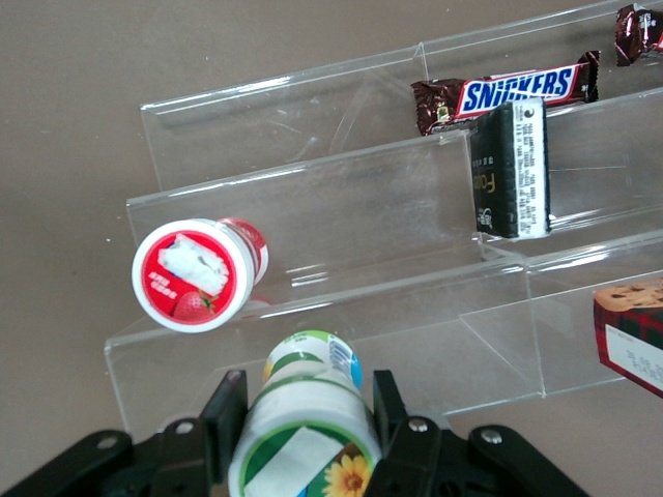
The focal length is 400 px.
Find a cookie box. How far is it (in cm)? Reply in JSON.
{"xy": [632, 331], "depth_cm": 18.2}
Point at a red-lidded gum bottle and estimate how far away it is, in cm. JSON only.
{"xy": [196, 273], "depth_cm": 18.6}
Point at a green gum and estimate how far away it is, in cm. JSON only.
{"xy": [308, 414], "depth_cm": 13.2}
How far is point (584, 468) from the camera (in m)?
0.38
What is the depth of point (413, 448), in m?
0.10
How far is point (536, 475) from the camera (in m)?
0.09
